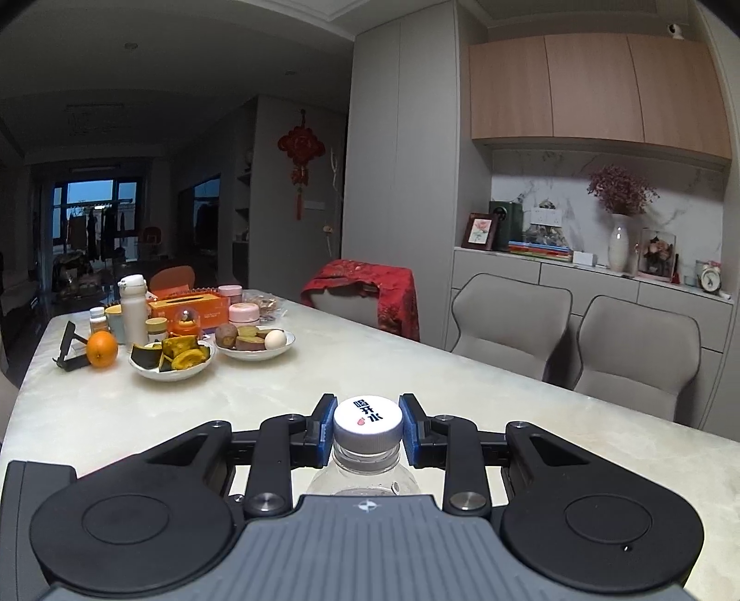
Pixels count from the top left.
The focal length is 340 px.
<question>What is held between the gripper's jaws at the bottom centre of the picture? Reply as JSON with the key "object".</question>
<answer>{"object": "clear bottle with a white cap"}</answer>
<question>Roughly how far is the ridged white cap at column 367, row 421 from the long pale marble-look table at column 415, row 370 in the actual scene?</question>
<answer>Best guess: 61.1 cm.</answer>
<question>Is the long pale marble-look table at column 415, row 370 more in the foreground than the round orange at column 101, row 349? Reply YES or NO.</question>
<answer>NO.</answer>
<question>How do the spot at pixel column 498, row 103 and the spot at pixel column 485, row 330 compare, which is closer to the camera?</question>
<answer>Pretty sure it's the spot at pixel column 485, row 330.</answer>
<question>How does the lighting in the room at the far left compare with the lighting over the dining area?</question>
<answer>The far left room is much darker.</answer>
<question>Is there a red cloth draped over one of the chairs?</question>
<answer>Yes, there is.</answer>
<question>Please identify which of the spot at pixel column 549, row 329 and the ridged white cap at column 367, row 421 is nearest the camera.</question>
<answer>The ridged white cap at column 367, row 421 is nearer the lens.</answer>
